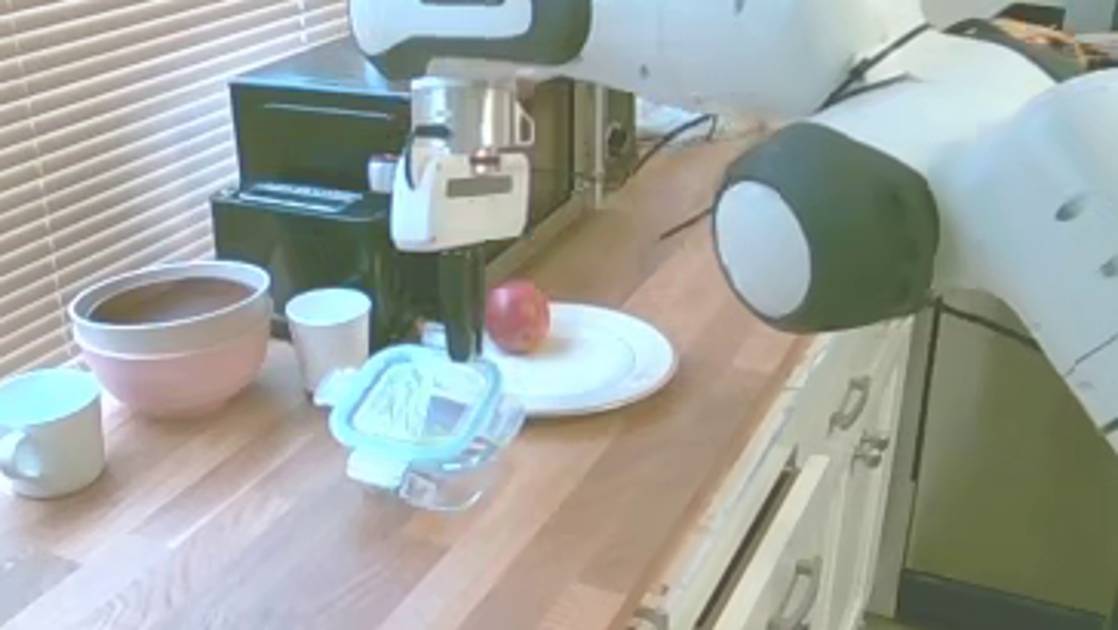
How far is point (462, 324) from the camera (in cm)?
102.2
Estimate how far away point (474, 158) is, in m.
0.98
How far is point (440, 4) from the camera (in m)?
0.79
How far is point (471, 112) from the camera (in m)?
0.95
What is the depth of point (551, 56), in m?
0.72
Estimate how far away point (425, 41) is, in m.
0.81
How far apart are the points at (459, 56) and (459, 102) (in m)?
0.17
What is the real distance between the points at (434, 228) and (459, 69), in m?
0.13
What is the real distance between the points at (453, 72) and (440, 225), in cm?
12.5
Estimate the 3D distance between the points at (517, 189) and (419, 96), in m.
0.14
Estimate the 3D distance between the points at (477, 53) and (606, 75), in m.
0.10
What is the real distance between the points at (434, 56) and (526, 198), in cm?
28.5
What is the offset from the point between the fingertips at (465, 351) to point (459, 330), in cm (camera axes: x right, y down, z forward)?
-0.6, -1.8, -1.2
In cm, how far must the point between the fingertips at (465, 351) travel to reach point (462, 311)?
3.9
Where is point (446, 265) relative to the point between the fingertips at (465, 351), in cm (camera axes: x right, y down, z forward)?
-1.7, -7.1, -2.9
